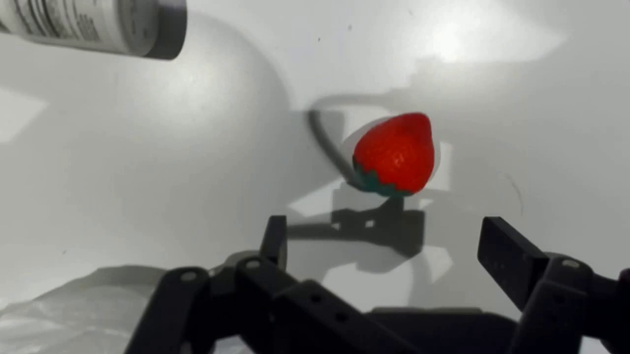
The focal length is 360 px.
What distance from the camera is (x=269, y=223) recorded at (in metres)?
0.14

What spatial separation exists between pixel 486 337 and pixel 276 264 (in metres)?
0.07

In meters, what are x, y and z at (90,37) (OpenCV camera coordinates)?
(-0.113, -0.071, 0.180)

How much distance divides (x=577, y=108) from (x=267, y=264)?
214 mm

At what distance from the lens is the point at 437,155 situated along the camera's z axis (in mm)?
229

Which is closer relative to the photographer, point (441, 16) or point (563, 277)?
point (563, 277)

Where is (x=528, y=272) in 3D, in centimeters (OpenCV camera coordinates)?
(7.3, 3.2, 12.5)

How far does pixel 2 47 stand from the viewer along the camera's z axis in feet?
0.73

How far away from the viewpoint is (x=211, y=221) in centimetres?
24.4

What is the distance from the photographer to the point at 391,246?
0.24 metres

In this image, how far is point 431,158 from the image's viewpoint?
0.20 m

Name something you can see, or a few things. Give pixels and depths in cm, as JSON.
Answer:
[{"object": "toy strawberry", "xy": [396, 153], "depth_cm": 18.9}]

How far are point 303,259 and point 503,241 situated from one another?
140mm

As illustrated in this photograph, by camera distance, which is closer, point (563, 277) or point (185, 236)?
point (563, 277)

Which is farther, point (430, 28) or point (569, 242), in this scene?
point (569, 242)

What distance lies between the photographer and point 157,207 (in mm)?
243

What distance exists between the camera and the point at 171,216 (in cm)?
24.4

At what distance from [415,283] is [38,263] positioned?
0.27m
